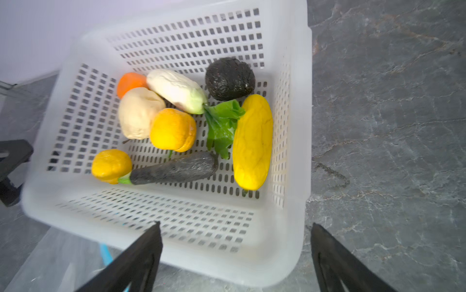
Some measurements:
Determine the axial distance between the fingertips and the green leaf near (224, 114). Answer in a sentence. Looking down the gripper's axis, the fingertips are behind the green leaf near (224, 114) by 13.8 centimeters.
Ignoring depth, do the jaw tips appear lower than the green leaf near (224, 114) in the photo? Yes.
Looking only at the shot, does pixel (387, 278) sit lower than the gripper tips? Yes.
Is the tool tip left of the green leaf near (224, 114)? no
